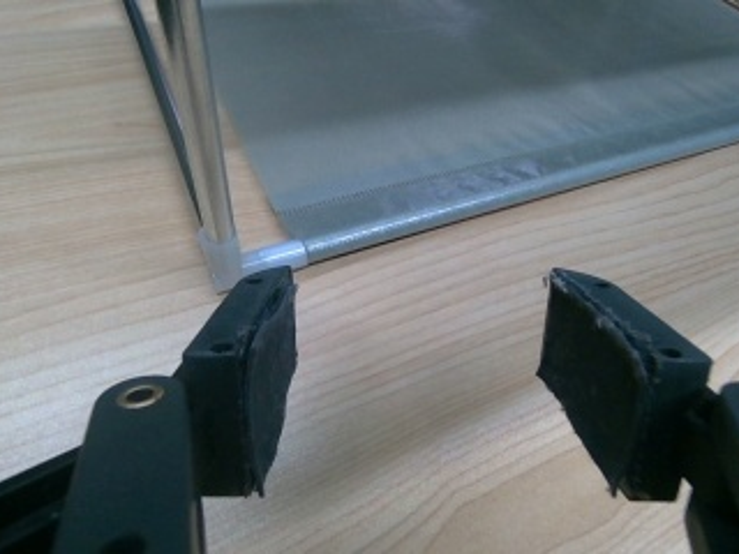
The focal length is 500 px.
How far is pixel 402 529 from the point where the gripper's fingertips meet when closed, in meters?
0.07

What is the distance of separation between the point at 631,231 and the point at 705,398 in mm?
182

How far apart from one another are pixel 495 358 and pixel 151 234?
14.1 cm

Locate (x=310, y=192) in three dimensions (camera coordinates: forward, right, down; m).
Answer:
(0.221, -0.026, -0.037)

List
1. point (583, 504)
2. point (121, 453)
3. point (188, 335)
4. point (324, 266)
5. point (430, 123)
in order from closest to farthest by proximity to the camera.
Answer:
point (121, 453), point (583, 504), point (188, 335), point (324, 266), point (430, 123)

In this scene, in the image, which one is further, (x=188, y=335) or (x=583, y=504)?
(x=188, y=335)

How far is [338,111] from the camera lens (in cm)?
26.0

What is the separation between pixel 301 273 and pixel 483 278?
0.07 m

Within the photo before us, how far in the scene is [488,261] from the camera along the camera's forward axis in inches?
8.23

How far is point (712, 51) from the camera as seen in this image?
360 mm

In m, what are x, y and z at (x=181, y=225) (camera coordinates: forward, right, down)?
(0.204, -0.076, -0.021)

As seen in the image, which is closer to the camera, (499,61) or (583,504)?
(583,504)

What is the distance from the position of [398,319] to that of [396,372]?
0.86 inches

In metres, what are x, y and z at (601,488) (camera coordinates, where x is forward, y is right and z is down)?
(0.157, 0.074, 0.067)

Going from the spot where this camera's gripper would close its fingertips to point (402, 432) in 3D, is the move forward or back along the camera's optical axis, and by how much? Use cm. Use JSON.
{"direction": "forward", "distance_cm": 4.7}

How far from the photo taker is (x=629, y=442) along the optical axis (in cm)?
7.4

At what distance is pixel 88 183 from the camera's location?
8.31 inches

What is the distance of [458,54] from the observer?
310 mm

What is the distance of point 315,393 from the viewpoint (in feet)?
0.54

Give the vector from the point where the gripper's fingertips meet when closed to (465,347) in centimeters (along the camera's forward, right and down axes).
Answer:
(6.9, 2.5, 1.8)

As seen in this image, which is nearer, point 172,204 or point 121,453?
point 121,453

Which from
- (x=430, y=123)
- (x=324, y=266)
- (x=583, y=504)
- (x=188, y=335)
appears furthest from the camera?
(x=430, y=123)

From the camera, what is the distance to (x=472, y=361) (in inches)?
7.06

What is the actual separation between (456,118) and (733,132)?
16.6 centimetres

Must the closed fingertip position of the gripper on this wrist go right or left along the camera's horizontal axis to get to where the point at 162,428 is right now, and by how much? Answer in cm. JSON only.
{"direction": "left", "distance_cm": 3.6}

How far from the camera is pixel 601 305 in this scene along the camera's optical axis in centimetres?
8.5

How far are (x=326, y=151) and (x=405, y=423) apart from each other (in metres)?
0.14
